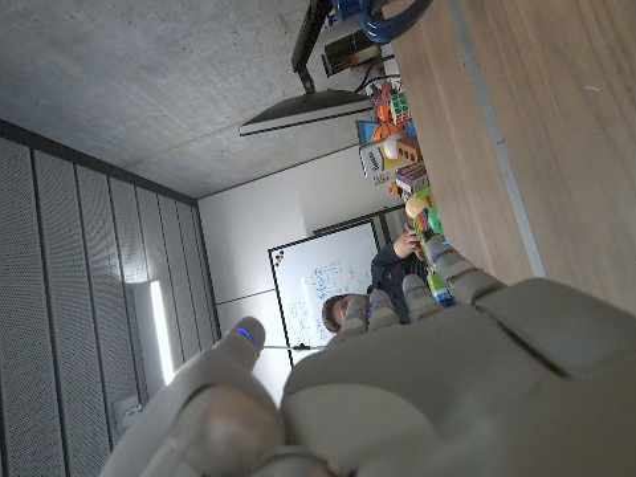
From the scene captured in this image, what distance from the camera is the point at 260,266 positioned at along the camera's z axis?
244.1 cm

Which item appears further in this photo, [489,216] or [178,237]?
[178,237]

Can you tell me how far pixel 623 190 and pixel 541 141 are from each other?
0.07 metres

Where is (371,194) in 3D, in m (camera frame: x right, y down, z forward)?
(0.422, -0.316, 2.326)

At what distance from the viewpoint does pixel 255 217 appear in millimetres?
2515

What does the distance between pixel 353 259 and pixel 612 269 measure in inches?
73.38

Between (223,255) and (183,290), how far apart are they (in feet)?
1.53

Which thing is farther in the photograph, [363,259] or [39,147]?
[363,259]

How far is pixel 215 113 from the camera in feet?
5.35

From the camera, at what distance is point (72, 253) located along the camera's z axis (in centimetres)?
145.8

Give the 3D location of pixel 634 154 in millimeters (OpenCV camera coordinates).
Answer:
(141, -34, 133)

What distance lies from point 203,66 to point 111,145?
30.36 inches

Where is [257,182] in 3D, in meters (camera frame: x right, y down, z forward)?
(-0.520, -0.441, 2.557)

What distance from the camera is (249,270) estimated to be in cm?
245.6

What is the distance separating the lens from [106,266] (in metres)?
1.61

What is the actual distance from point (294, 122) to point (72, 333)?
1.40 m

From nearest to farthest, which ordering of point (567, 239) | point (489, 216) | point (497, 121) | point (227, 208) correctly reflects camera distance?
1. point (567, 239)
2. point (497, 121)
3. point (489, 216)
4. point (227, 208)

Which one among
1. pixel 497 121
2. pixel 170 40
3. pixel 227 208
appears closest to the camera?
pixel 497 121

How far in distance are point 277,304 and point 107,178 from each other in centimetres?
137.0

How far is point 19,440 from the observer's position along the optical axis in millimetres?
1067

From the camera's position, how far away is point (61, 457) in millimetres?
1170

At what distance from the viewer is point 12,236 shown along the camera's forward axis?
1.24 meters
